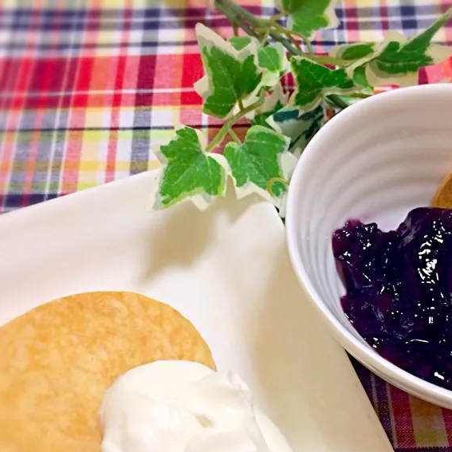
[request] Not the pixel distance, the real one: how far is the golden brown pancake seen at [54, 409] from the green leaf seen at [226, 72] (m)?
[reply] 0.112 m
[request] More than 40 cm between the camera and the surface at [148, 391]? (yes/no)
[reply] no
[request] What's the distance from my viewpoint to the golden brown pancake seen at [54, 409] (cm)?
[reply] Depth: 23.5 cm.
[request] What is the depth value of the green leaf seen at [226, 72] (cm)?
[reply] Maybe 26.5 cm.
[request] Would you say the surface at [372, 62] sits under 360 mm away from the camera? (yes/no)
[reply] yes
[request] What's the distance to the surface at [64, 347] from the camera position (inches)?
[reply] Around 9.7 in.
